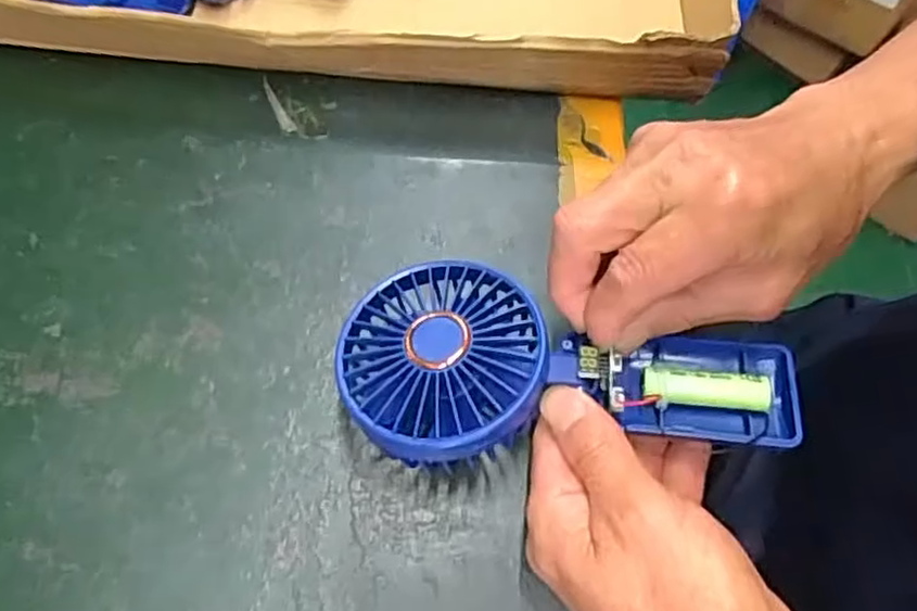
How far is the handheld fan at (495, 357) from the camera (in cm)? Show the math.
Edge pixels: (334, 377), (792, 354)
True size ≈ 18.9 cm
Apparent size = sqrt((792 - 334)^2 + (377 - 354)^2) = 459 px
Focal length ≈ 730 px
Depth = focal length * true size / apparent size = 730 * 18.9 / 459 = 30.1 cm
